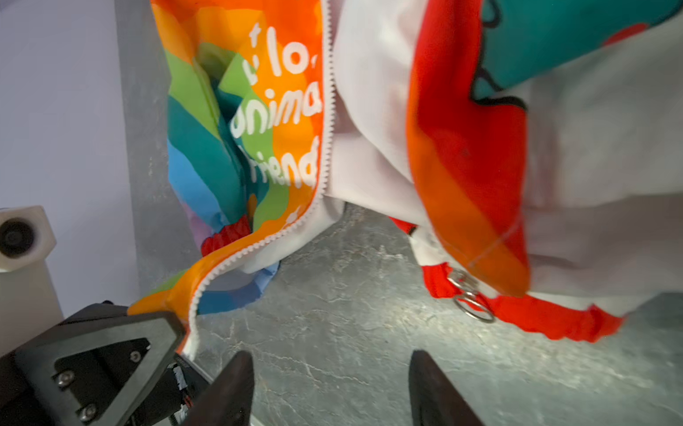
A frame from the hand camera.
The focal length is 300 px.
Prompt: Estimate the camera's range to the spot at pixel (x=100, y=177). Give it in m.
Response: approx. 0.628 meters

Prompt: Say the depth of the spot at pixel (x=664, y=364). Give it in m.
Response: approx. 0.122 meters

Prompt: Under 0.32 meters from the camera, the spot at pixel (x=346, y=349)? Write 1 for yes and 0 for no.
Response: 1

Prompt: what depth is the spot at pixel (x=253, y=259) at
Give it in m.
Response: approx. 0.203 meters

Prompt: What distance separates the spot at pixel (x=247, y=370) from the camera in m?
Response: approx. 0.091 meters

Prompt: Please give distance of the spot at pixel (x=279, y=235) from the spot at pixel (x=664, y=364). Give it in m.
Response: approx. 0.183 meters

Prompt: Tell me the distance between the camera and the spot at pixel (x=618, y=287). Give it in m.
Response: approx. 0.106 meters

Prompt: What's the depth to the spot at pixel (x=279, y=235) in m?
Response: approx. 0.191 meters

